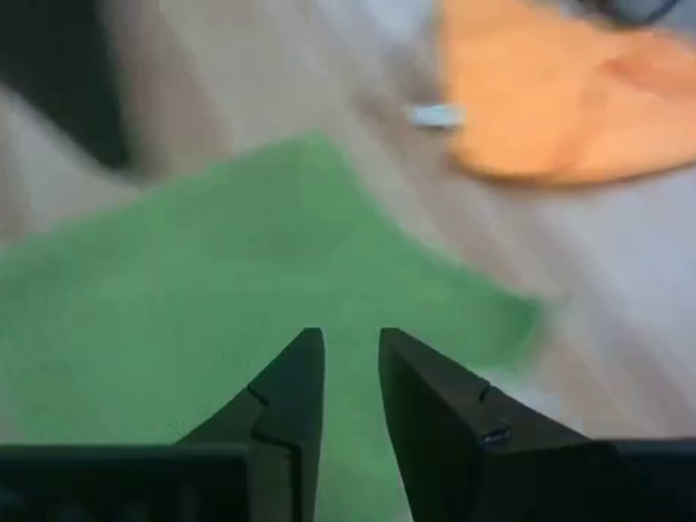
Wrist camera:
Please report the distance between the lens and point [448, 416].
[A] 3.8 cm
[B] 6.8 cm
[B] 6.8 cm
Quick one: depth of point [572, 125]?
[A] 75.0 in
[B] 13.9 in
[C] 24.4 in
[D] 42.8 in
[B] 13.9 in
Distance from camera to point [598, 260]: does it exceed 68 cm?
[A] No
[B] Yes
[A] No
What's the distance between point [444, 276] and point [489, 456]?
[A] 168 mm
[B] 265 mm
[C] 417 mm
[A] 168 mm
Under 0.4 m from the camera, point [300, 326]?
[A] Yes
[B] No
[A] Yes
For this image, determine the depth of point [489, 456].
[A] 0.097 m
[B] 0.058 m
[B] 0.058 m
